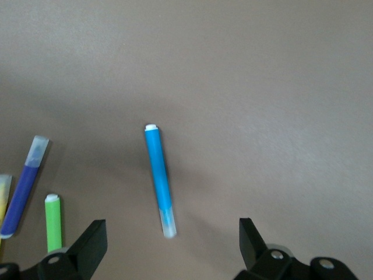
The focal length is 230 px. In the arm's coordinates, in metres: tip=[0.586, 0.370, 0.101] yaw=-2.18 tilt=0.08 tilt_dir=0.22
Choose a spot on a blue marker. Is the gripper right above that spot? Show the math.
Blue marker: at (159, 178)
Spot straight below the gripper: (183, 186)
Offset right in the image ≈ -0.027 m
Offset up in the image ≈ 0.012 m
Image right, in the arm's axes = (cos(yaw), sin(yaw)) = (cos(-2.18), sin(-2.18)) = (-0.572, -0.820)
Image up, in the arm's axes = (-sin(yaw), cos(yaw)) = (0.820, -0.572)
Move = offset right * image right + offset up * image up = -0.027 * (-0.572, -0.820) + 0.012 * (0.820, -0.572) = (0.025, 0.015) m
New position = tip + move = (0.586, 0.370) + (0.025, 0.015) = (0.611, 0.385) m
Length of the move = sqrt(0.025^2 + 0.015^2) = 0.029 m
Lined up (within 0.02 m)? 0.029 >= 0.02, so no
